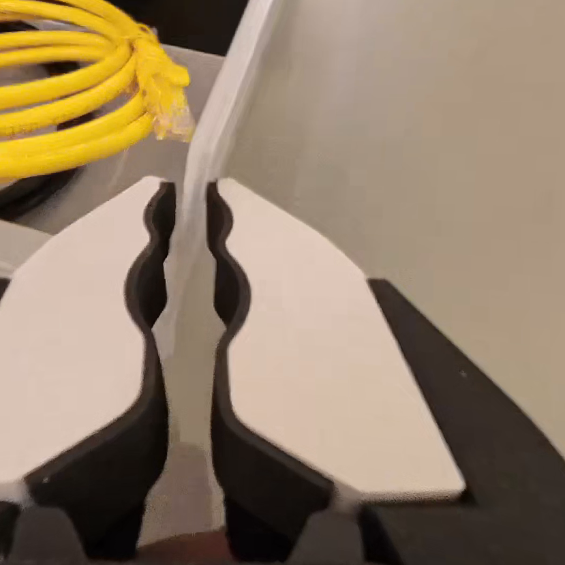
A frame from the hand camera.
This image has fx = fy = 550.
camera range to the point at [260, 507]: 7.6 cm
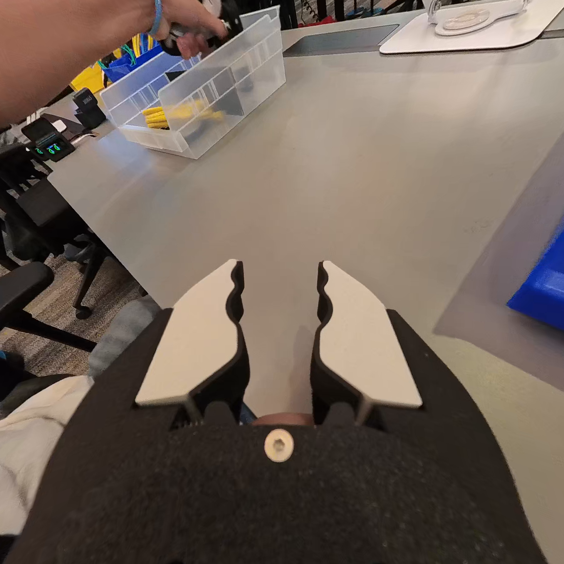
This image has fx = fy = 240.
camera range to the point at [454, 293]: 17.5 cm
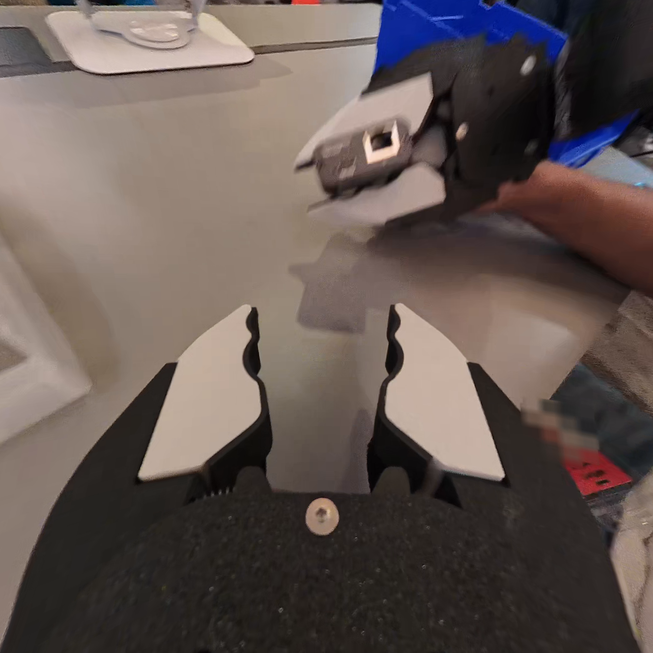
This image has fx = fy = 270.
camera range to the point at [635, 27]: 8.4 cm
